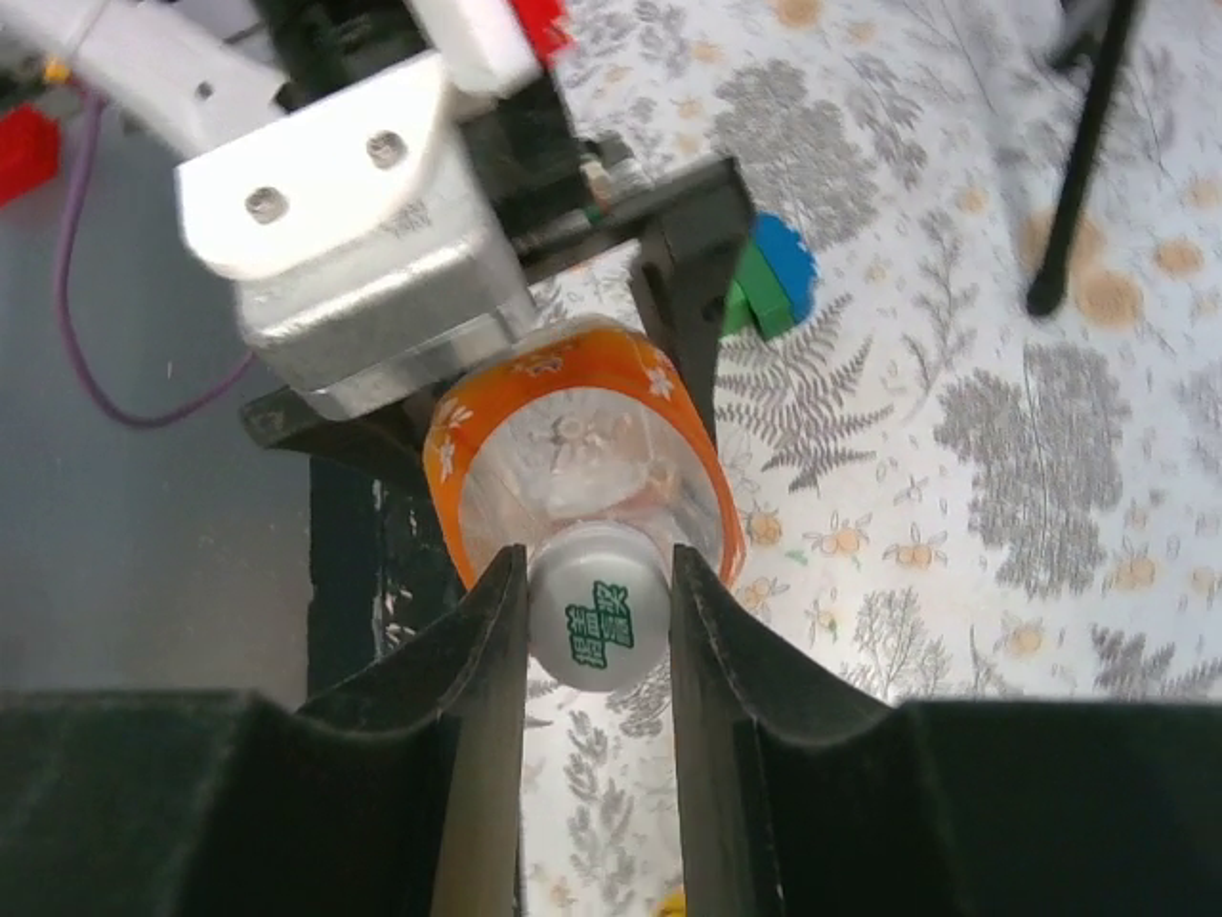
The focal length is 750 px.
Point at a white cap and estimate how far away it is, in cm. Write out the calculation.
Position in the image: (600, 591)
Edge pixels: (599, 522), (599, 690)
Span in pixels = 690 - 522 = 168 px
Physical span: about 3.3 cm
Depth = focal length * physical span / span in pixels = 750 * 3.3 / 168 = 14.7 cm
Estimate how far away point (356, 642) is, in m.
0.47
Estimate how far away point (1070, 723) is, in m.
0.03
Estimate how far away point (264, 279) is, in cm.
10.9
